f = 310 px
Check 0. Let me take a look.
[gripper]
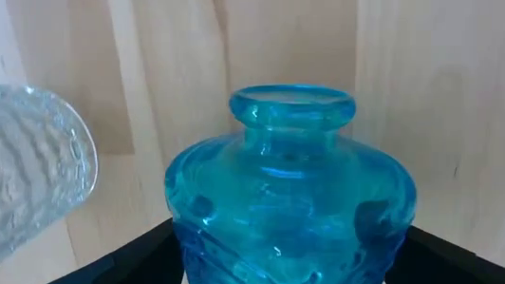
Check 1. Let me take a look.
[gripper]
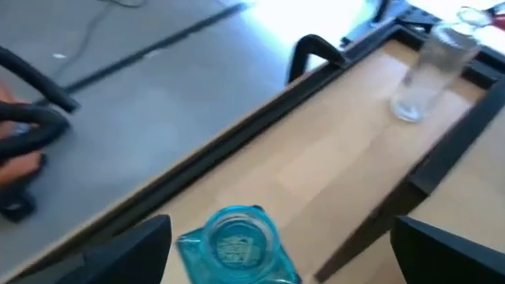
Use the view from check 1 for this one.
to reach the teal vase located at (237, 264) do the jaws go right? No
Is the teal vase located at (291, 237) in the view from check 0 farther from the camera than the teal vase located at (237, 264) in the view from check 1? No
